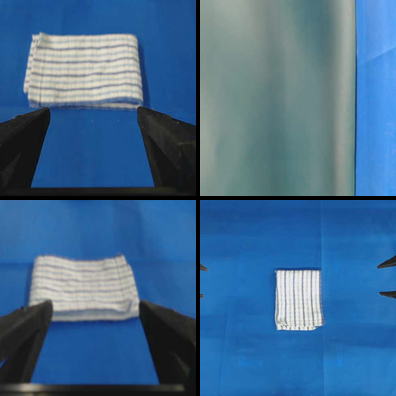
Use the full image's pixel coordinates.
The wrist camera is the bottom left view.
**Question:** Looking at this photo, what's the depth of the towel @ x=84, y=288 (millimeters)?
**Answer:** 476

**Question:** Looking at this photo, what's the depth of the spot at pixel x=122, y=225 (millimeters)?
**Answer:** 627

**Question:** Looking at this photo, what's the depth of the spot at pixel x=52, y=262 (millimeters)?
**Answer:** 498

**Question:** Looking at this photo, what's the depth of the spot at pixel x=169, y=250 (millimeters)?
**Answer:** 575

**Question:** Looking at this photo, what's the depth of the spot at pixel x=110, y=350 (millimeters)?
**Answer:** 406

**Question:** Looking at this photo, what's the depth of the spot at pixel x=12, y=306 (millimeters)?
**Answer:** 449

